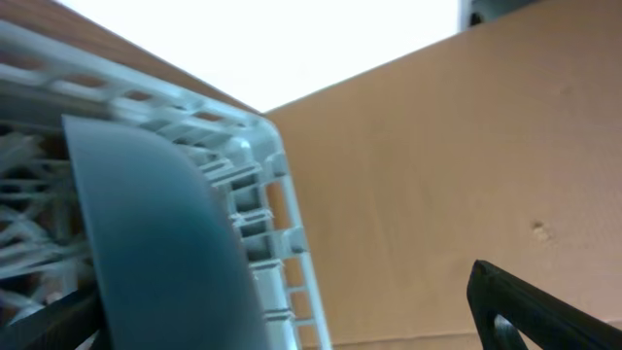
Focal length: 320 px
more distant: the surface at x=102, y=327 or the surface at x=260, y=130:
the surface at x=260, y=130
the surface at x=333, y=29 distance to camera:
41.6 cm
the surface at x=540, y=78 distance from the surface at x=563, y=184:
14.7 cm
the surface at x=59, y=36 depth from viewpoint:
28.8 cm
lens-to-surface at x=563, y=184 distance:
39.9 cm
